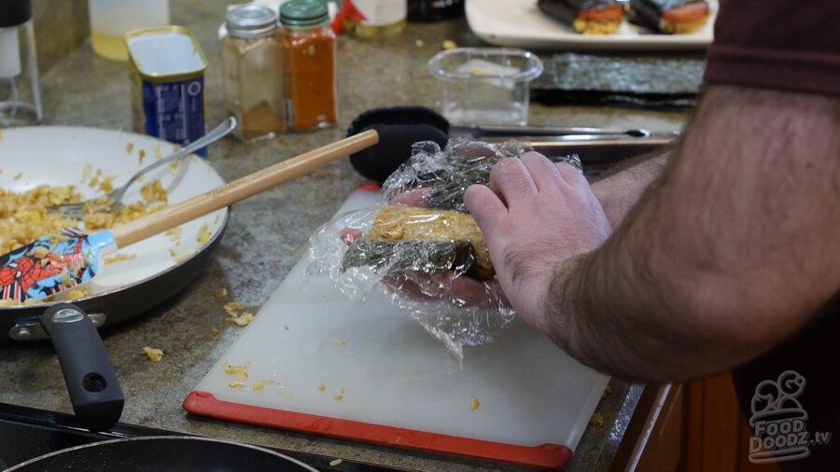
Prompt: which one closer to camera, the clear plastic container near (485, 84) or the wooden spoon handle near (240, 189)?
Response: Should be the wooden spoon handle.

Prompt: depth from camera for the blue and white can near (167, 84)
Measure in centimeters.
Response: Around 136.7 centimeters.

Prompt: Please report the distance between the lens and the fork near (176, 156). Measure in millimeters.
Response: Depth: 1320 millimeters.

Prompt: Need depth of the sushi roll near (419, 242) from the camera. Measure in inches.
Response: Around 44.6 inches.

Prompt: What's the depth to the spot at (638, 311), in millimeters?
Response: About 917 millimeters from the camera.

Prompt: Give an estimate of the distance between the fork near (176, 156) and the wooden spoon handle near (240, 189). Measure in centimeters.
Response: About 12.3 centimeters apart.

